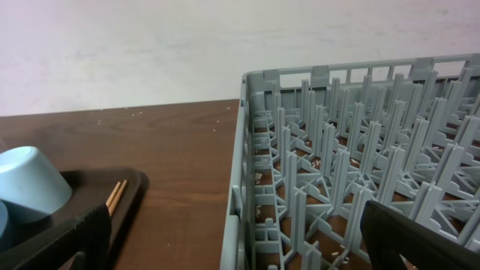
teleop check: sideways distance from claw to the cup seen at [35, 190]?
A. 25.5 cm to the right
B. 25.5 cm to the left
B.
Tell me whether the jaws would still fall short of the cup seen at [35, 190] once pushed 12 cm along their axis.
A. Yes
B. No
A.
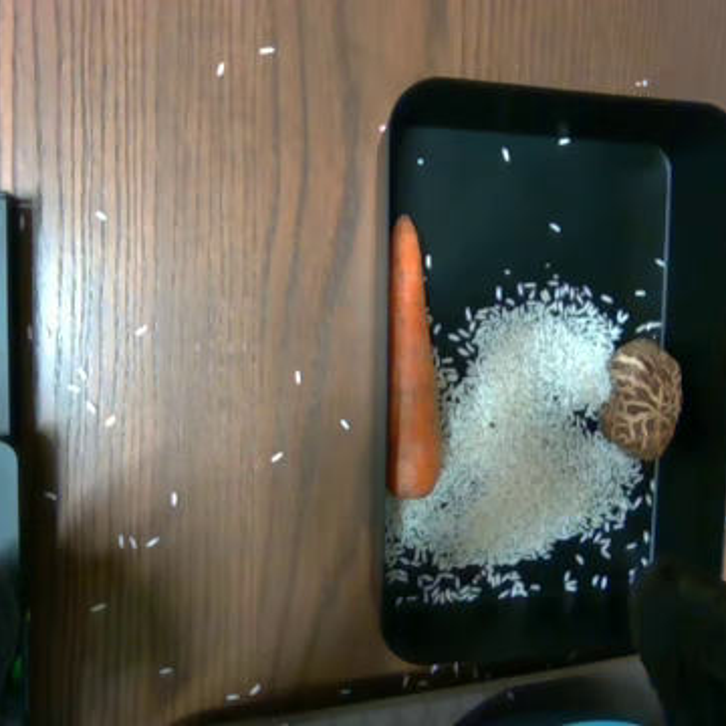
teleop check: sideways distance from claw to the carrot seen at [412, 406]?
A. 4.1 cm to the left
B. 4.1 cm to the right
B.
Tell me whether the jaws would still fall short of the carrot seen at [412, 406] once pushed 8.2 cm along their axis.
A. Yes
B. No
A.
